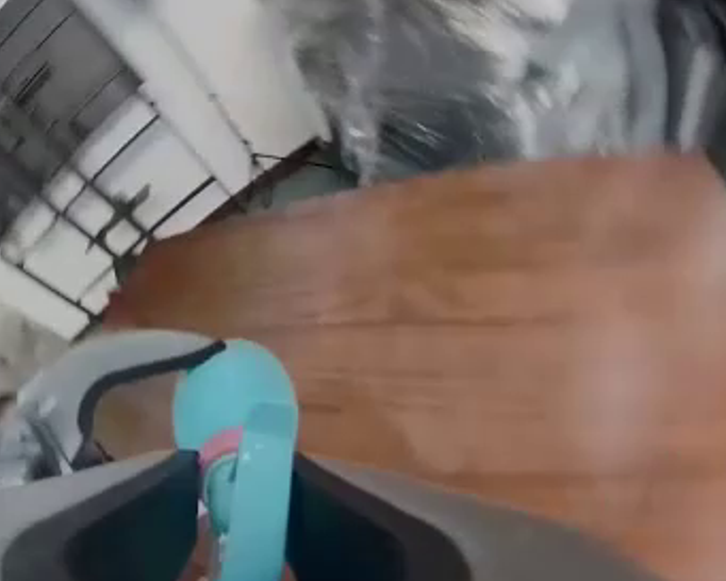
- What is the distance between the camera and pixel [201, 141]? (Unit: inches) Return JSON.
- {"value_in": 52.7}
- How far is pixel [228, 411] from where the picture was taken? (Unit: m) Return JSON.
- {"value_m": 0.140}
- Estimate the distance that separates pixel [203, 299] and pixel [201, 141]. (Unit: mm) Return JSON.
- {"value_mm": 1274}
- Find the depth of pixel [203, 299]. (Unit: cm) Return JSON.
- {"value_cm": 44.5}
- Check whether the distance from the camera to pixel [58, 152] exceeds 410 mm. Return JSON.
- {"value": true}
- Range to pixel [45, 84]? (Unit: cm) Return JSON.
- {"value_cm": 70.7}
